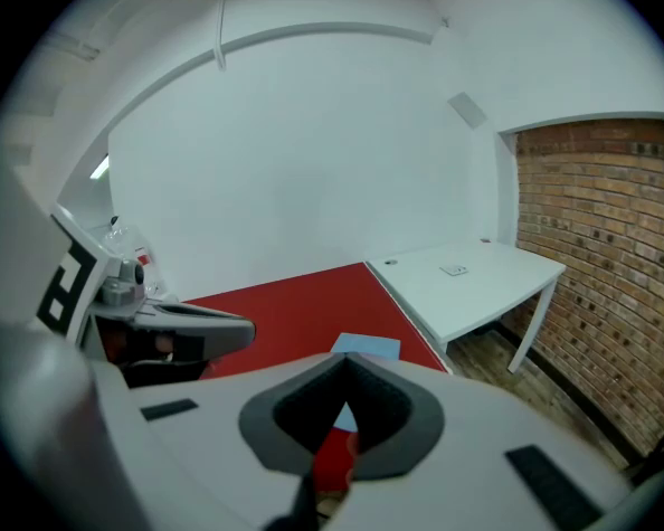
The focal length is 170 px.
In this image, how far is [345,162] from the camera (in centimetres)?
72.7

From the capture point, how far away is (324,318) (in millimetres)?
504

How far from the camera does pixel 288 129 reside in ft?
2.173

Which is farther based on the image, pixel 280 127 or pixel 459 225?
pixel 459 225

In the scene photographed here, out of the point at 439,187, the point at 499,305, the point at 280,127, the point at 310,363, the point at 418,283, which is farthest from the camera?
the point at 439,187

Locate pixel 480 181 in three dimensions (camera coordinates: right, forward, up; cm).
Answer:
(89.0, 74.7, 52.3)

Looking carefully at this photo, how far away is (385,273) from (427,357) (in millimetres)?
443

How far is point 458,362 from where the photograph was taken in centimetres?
87.1

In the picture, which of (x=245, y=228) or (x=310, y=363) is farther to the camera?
(x=245, y=228)

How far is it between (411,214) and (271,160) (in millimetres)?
752

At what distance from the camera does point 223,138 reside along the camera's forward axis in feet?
2.114

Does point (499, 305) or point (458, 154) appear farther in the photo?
point (458, 154)

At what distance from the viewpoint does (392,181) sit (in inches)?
30.00

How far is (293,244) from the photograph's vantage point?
0.829 metres

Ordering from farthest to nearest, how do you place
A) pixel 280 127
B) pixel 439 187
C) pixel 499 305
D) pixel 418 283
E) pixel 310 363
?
pixel 439 187, pixel 280 127, pixel 418 283, pixel 499 305, pixel 310 363

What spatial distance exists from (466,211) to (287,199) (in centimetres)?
102.6

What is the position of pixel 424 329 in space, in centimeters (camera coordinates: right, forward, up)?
(23.3, 37.5, -16.2)

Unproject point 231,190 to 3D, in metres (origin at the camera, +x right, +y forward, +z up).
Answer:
(-0.491, 0.729, 0.365)

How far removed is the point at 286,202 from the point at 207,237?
0.467m

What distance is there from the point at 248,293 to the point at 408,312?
0.728 m

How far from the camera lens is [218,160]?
26.64 inches

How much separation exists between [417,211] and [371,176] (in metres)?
0.310

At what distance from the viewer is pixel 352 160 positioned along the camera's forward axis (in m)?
0.725
